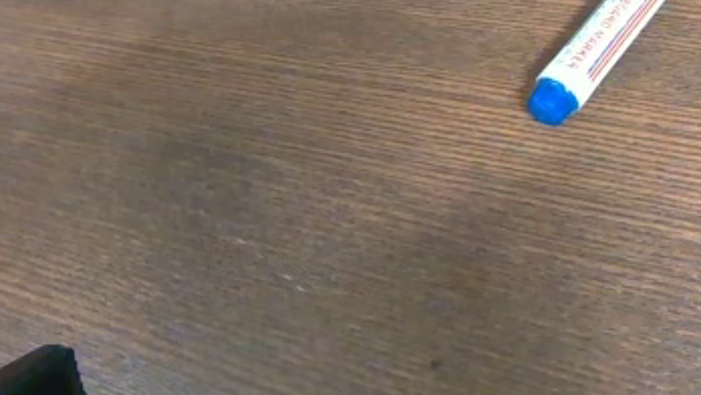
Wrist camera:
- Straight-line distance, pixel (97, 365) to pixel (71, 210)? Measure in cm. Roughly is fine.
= 6
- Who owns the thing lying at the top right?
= The photo can't tell me that.
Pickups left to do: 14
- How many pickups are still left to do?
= 14 pickups.
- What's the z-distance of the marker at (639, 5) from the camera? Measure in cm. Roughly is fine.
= 19
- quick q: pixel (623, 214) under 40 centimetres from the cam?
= Yes
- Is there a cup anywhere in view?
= No, there's no cup.
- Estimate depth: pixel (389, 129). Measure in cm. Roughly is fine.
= 21
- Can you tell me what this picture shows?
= A white marker with a blue end lies on a dark brown wood-grain surface, with a black shape poking in at the lower left corner.
